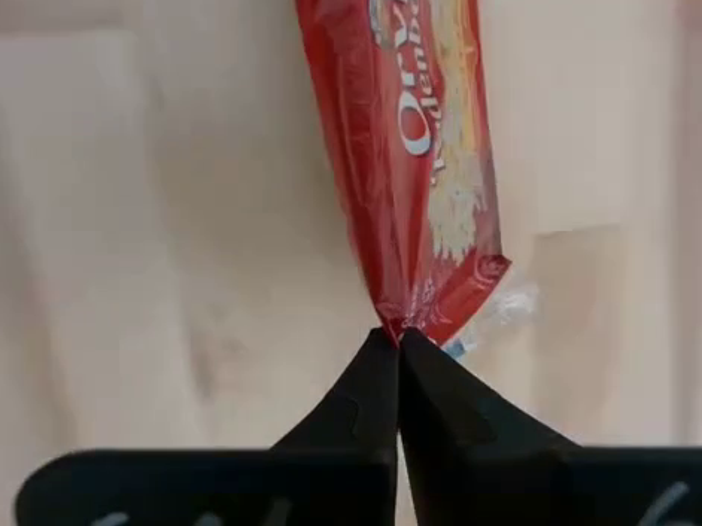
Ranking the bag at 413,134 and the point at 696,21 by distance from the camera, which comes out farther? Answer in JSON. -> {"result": "point at 696,21"}
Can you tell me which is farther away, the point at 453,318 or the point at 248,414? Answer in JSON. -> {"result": "point at 248,414"}
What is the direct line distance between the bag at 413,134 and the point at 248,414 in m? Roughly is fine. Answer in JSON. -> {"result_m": 0.12}
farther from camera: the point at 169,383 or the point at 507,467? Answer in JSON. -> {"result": "point at 169,383"}
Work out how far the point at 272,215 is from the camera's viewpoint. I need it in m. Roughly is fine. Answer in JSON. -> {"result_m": 0.17}
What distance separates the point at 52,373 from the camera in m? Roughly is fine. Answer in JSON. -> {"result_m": 0.16}
